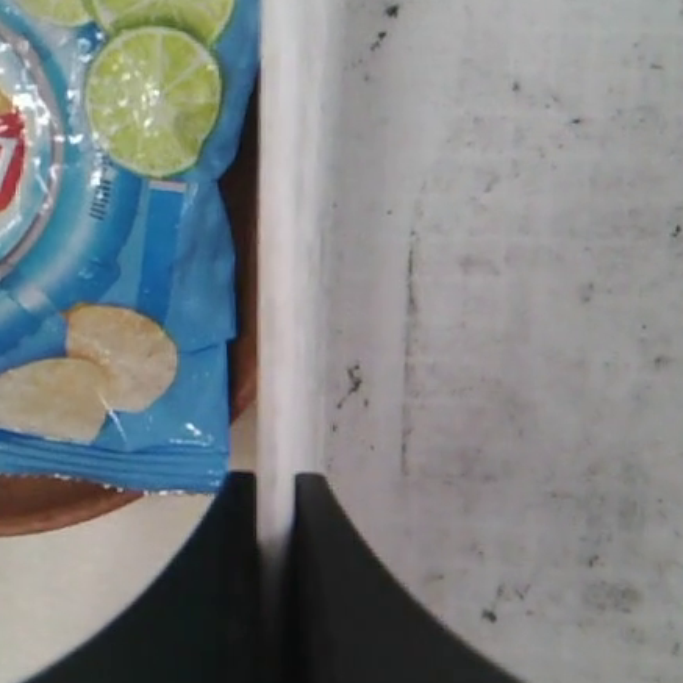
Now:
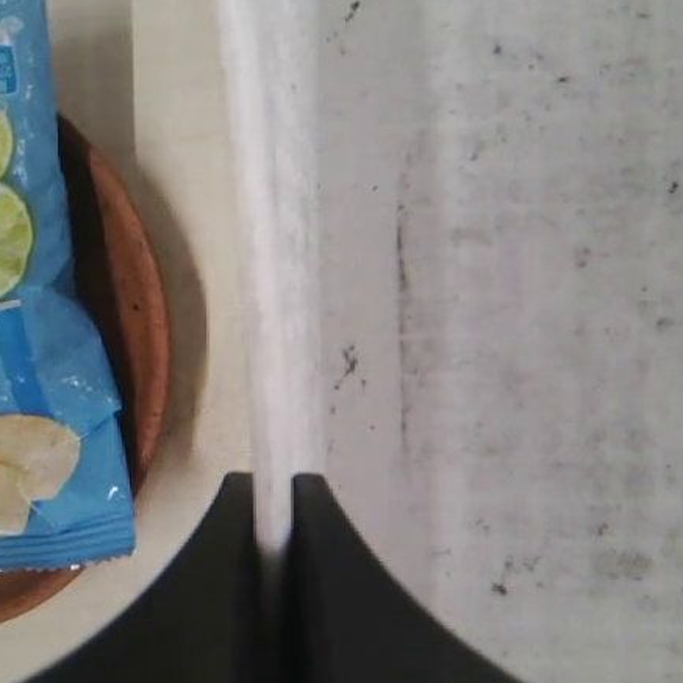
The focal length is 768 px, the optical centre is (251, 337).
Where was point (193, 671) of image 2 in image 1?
on the gripper
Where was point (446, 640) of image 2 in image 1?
on the gripper
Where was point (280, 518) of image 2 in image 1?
moved
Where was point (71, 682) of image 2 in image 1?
on the gripper
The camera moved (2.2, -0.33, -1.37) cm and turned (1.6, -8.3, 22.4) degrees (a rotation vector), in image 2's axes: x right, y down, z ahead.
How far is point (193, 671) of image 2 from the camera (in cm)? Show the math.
Match in image 1: it moves with the camera, so can't triangulate
Estimated depth ≈ 6.5 cm
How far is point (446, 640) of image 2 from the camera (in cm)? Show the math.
Match in image 1: it moves with the camera, so can't triangulate
Estimated depth ≈ 7.3 cm
